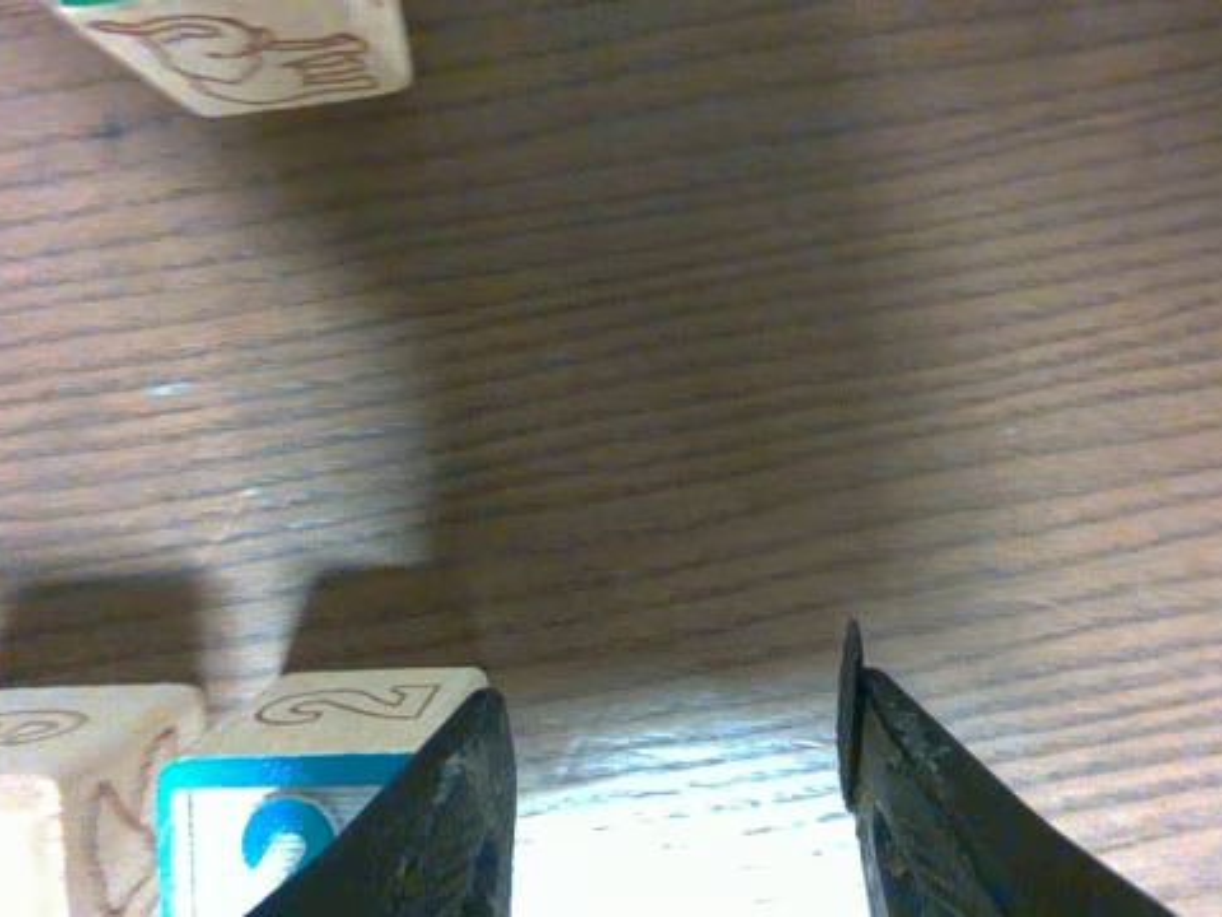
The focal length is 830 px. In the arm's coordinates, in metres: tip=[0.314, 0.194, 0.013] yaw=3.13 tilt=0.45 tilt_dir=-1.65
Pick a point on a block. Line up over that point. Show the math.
Block: at (3, 790)
Going straight down, the gripper lands at: (655, 704)
Offset right in the picture: about -0.067 m
Offset up in the picture: about 0.000 m
Picture right, in the arm's axes = (cos(yaw), sin(yaw)) = (cos(3.13), sin(3.13)) = (-1.000, 0.012)
Picture up, in the arm's axes = (-sin(yaw), cos(yaw)) = (-0.012, -1.000)
Move = offset right * picture right + offset up * picture up = -0.067 * (-1.000, 0.012) + 0.000 * (-0.012, -1.000) = (0.067, -0.001) m
Goal = tip + move = (0.314, 0.194) + (0.067, -0.001) = (0.381, 0.193) m
Length of the move = sqrt(0.067^2 + (-0.001)^2) = 0.067 m
Lined up to begin with (within 0.02 m)? 0.067 >= 0.02, so no
